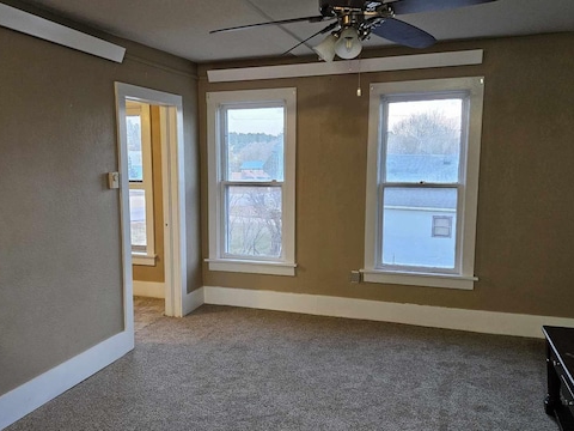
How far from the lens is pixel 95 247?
3138 mm

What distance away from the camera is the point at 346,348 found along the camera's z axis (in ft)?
11.7

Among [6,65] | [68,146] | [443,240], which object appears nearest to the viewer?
[6,65]

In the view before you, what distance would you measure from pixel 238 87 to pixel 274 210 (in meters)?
1.19

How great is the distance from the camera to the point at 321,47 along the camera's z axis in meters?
2.45

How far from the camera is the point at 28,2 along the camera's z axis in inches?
101

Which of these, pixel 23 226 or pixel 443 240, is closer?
pixel 23 226

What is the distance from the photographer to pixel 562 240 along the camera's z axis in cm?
371

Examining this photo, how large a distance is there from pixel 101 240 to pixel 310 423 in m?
1.83

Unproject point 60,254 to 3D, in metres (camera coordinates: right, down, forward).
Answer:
(-1.42, 0.24, 2.85)

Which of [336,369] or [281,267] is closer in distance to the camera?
[336,369]

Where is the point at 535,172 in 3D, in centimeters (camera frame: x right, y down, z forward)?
(191, -33, 371)

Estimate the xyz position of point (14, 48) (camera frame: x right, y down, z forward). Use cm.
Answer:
(-149, -92, 248)

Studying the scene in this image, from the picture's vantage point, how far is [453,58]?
3743 mm

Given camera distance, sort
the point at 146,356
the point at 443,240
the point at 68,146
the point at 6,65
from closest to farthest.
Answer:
1. the point at 6,65
2. the point at 68,146
3. the point at 146,356
4. the point at 443,240

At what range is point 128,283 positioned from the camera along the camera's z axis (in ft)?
11.3

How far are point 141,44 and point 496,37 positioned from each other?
2.72 metres

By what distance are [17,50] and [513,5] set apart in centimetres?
288

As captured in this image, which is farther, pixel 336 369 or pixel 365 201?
pixel 365 201

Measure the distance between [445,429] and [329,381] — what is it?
770 millimetres

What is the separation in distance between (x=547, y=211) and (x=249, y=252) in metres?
2.55

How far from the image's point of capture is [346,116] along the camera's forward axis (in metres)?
4.10

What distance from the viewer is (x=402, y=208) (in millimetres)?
4095
